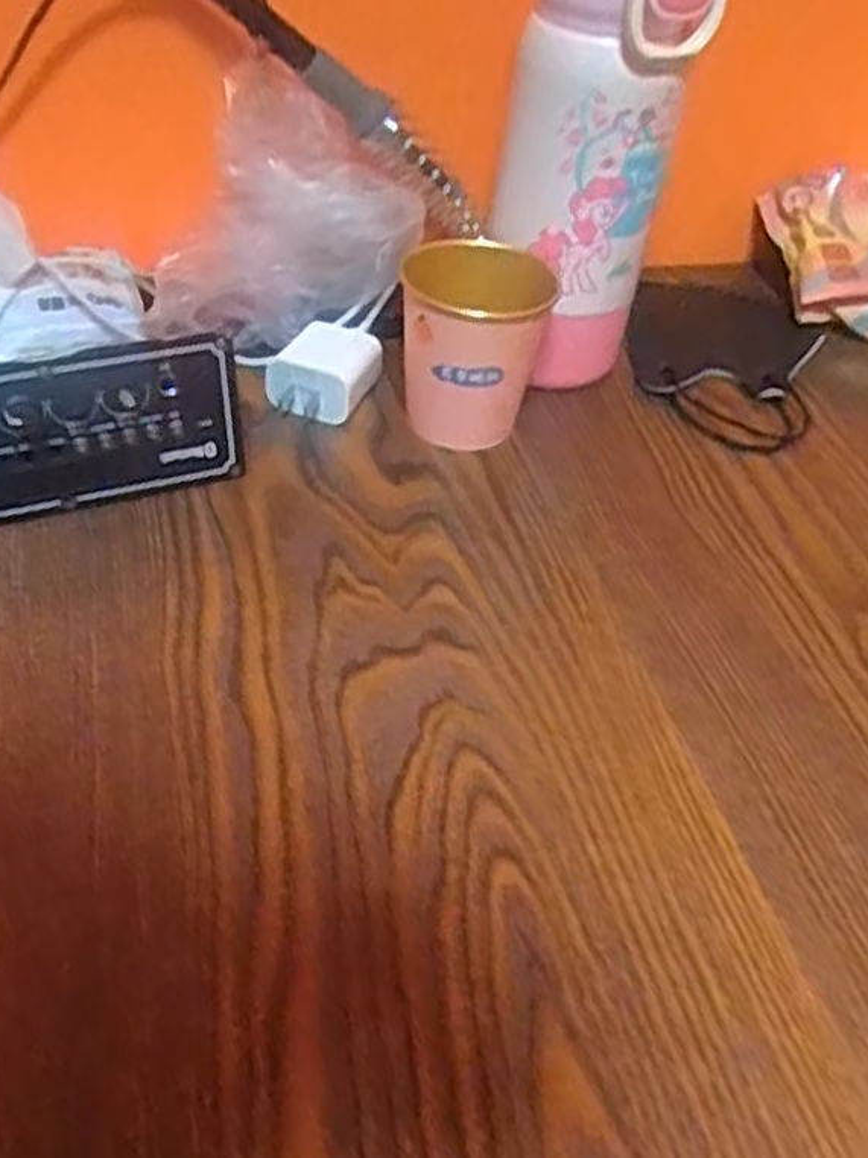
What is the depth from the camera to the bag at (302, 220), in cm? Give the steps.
Edges: (266, 50), (159, 338)
Real size across the line of sight ≈ 14.7 cm
Size in the image = √((266 - 159)² + (338 - 50)²) = 307 px
Focal length ≈ 1060 px
Distance from the camera = focal length × real size / size in the image = 1060 × 14.7 / 307 = 50.8 cm
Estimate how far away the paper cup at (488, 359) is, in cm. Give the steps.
Edges: (479, 240), (479, 451)
Real size across the line of sight ≈ 9.5 cm
Size in the image = 451 - 240 = 211 px
Distance from the camera = focal length × real size / size in the image = 1060 × 9.5 / 211 = 47.7 cm
